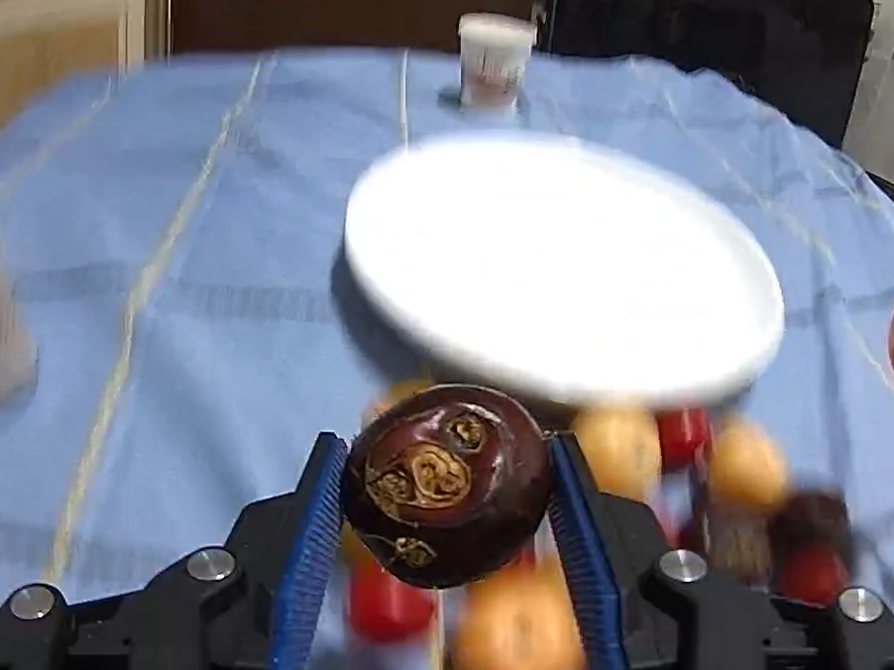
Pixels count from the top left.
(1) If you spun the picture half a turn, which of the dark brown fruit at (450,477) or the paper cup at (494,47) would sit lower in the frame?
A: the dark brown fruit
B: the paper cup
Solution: B: the paper cup
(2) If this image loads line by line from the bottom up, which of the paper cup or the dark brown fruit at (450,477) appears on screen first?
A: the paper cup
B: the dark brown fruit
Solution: B: the dark brown fruit
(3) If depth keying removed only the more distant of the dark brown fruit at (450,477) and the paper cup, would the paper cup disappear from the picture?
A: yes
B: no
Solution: A: yes
